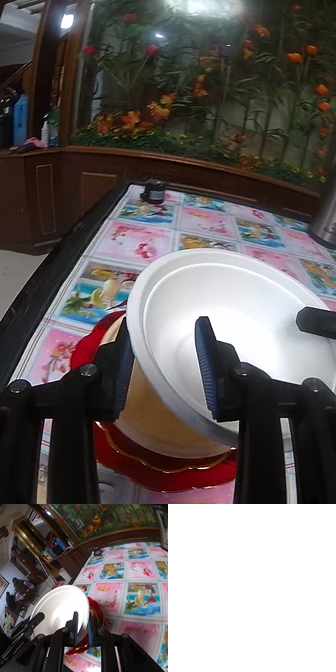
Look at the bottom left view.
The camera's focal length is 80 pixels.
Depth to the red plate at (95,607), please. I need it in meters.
0.232 meters from the camera.
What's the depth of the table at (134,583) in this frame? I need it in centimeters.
Approximately 25.2 centimeters.
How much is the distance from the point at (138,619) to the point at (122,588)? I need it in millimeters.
About 130 millimeters.
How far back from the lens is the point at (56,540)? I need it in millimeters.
The depth is 1412 millimeters.
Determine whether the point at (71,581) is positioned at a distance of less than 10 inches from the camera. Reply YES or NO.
NO
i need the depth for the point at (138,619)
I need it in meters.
I'd estimate 0.173 meters.
